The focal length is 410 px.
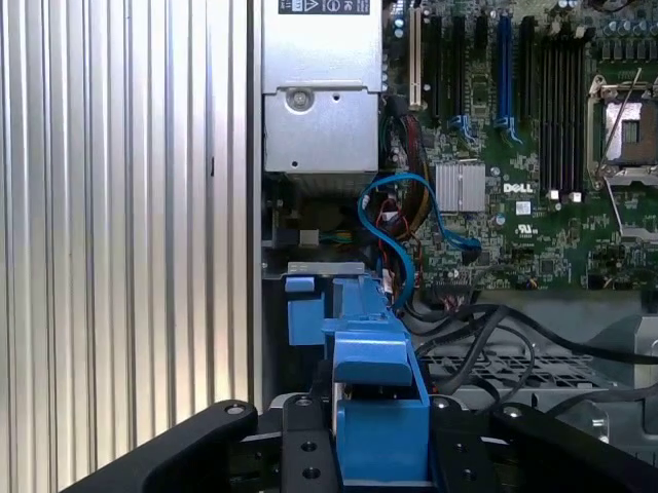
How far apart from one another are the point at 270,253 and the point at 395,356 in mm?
155

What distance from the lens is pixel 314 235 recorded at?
28.7 centimetres

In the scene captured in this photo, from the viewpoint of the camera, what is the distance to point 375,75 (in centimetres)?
22.2

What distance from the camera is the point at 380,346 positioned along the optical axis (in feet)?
0.37

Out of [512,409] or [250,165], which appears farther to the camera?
[250,165]

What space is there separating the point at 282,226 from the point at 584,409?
21.9 centimetres

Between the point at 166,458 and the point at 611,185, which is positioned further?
the point at 611,185

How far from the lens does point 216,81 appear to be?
1.253 ft

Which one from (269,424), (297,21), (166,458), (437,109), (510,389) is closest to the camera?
(166,458)

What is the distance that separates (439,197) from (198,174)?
0.729 feet

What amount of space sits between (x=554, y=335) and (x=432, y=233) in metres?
0.14

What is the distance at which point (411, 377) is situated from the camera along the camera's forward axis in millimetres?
114

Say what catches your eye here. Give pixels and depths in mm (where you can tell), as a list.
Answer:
- grey power-supply box (318, 104): 223 mm
- looped blue cable (395, 242)
- motherboard (535, 153): 364 mm

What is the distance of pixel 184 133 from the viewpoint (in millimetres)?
381

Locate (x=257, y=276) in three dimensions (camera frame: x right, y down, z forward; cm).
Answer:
(-3.8, 1.3, 22.1)

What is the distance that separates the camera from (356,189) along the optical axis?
0.29 meters

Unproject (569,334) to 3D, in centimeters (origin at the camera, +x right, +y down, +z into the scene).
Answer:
(22.7, 7.8, 38.0)

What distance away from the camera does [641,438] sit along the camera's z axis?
0.952 feet
